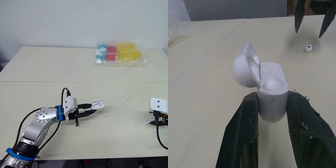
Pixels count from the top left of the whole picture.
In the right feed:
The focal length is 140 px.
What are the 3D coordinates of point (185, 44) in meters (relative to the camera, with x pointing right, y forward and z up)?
(-0.209, 0.440, 0.125)

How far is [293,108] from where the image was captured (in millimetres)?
74

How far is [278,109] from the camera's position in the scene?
86mm

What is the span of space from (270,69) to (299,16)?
218mm

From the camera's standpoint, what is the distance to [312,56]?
0.283 m

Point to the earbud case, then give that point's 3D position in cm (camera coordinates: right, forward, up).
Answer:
[271, 84], at (1.2, 8.6, 0.0)

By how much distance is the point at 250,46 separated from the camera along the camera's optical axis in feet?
0.326

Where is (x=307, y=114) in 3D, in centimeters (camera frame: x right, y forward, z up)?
(2.7, 6.5, -1.5)

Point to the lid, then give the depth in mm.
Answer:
(243, 68), 84 mm

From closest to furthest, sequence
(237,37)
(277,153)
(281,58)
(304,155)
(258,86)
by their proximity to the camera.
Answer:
(304,155)
(258,86)
(277,153)
(281,58)
(237,37)

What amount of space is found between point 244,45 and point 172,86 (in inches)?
9.17

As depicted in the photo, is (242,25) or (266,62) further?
(242,25)

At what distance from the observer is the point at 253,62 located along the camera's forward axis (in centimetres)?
9.8

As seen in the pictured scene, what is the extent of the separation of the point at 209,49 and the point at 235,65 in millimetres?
334

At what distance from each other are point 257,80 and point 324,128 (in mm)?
46

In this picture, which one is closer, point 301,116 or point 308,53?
point 301,116

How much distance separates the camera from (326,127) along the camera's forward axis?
6.1 cm

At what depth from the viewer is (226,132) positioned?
0.065m

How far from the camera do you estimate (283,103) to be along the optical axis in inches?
3.34
